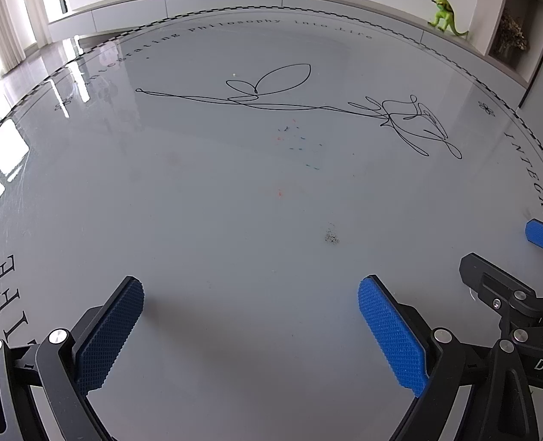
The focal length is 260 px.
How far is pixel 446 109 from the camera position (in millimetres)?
224

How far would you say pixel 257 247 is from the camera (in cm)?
12.3

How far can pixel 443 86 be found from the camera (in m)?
0.260

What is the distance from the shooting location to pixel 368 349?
0.100 m

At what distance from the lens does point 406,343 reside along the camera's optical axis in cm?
6.9

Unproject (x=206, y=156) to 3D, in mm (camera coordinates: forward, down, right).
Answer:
(154, -39, -39)

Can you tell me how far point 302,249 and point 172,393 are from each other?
0.087 meters

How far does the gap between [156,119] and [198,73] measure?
0.263 feet

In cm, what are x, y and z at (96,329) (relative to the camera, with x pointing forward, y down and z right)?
(6.5, 3.6, -5.4)

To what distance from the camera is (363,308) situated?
10.6cm

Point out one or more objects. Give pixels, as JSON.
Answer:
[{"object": "round white glass table", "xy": [208, 205]}]

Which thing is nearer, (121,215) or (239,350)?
(239,350)

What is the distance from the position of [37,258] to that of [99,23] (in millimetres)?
1926

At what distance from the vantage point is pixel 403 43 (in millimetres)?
346

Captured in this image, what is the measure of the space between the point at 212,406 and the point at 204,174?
119mm

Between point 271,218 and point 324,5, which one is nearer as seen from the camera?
point 271,218

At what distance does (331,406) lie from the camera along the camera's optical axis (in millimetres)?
86

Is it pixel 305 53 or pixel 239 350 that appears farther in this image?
pixel 305 53
